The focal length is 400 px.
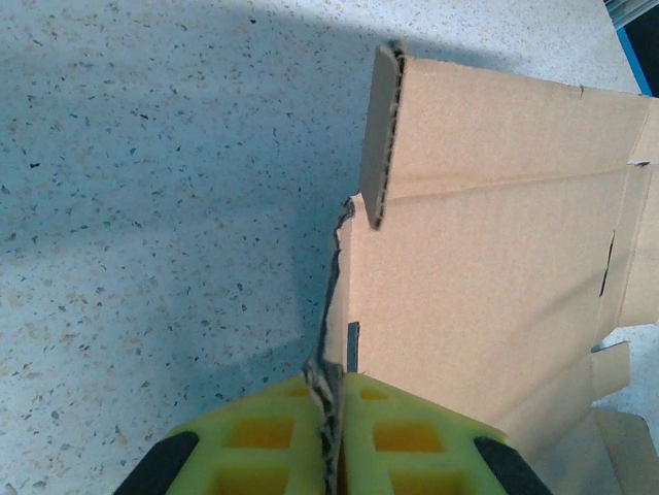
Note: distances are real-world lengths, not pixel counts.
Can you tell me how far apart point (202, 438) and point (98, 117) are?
0.201 metres

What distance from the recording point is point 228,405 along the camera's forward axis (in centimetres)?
7.2

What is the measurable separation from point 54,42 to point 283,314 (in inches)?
7.34

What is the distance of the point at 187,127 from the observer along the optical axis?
0.229 metres

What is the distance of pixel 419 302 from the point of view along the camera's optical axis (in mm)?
164

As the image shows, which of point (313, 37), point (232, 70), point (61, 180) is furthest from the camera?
point (313, 37)

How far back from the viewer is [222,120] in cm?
24.2

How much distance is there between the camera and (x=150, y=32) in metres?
0.232

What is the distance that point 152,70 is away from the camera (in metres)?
0.227

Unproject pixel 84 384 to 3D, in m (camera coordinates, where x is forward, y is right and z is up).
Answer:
(0.177, -0.109, -0.061)

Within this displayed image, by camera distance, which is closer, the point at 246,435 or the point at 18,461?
the point at 246,435

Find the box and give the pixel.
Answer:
[494, 258]

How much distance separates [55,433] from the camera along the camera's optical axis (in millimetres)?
168

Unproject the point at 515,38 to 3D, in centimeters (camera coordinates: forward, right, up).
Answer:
(44.2, 20.7, 23.2)

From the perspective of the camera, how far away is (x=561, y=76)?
0.475 meters

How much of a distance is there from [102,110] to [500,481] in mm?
234

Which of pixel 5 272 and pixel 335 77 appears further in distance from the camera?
pixel 335 77

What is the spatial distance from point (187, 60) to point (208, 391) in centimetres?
19.0
